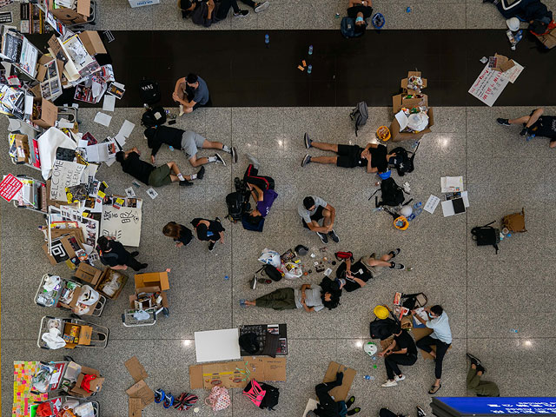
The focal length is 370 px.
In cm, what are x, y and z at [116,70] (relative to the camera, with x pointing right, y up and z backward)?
(-252, 216, -584)

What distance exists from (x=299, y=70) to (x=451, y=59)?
94.9 inches

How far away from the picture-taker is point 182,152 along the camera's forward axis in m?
5.80

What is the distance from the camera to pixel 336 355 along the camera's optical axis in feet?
19.0

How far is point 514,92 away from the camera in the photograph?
588 cm

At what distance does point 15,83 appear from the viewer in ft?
17.5

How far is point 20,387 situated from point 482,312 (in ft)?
23.0

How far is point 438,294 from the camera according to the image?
19.1 ft

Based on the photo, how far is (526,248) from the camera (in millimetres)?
5836

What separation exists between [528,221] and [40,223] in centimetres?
761

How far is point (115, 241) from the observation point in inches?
208

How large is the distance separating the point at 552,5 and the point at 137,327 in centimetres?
821

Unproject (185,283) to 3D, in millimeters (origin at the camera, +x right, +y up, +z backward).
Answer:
(-1432, -1163, -5777)

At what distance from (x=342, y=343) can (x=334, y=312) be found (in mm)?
501

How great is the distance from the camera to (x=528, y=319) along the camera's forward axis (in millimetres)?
5840

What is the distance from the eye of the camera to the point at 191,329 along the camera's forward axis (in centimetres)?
577

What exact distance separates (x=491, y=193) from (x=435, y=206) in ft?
2.99

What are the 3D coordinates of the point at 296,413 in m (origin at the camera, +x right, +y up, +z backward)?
(0.29, -3.17, -5.77)
